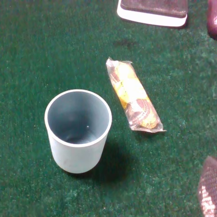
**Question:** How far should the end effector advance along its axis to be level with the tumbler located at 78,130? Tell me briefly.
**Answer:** 23.8 centimeters.

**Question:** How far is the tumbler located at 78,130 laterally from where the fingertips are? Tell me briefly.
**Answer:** Estimate: 0.3 centimeters to the left.

